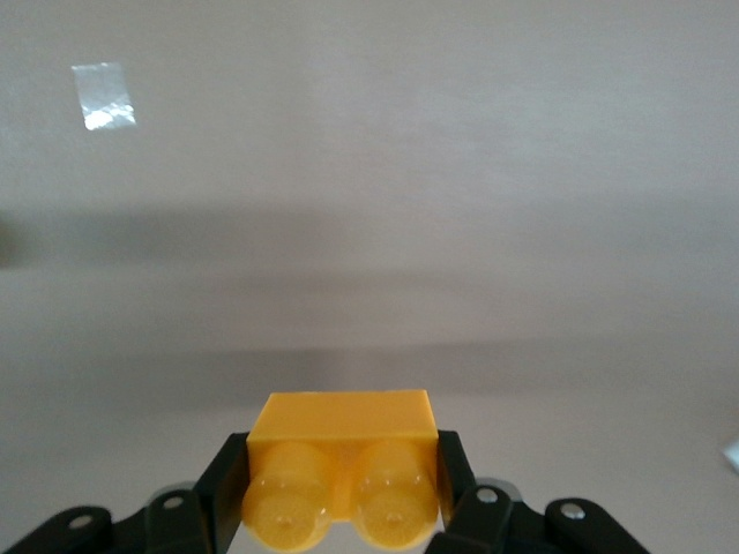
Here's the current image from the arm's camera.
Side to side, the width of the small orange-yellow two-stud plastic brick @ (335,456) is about 6.0 cm.
